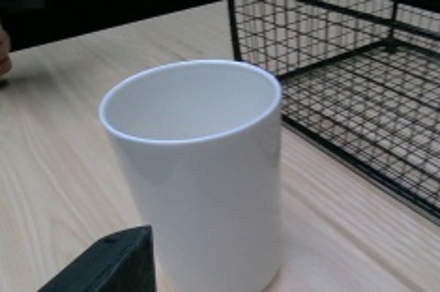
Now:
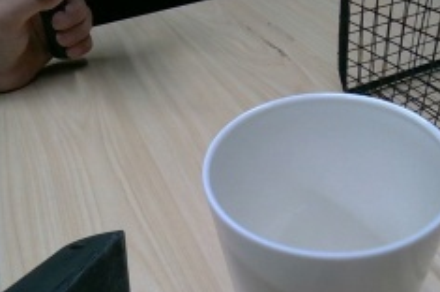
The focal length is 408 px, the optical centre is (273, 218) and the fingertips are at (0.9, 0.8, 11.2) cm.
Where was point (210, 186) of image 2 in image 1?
[112, 128]
